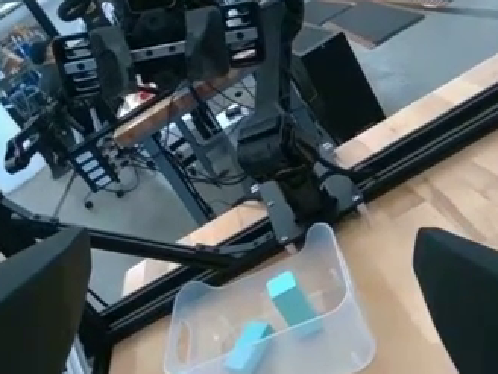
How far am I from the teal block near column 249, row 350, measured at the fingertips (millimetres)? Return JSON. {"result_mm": 376}
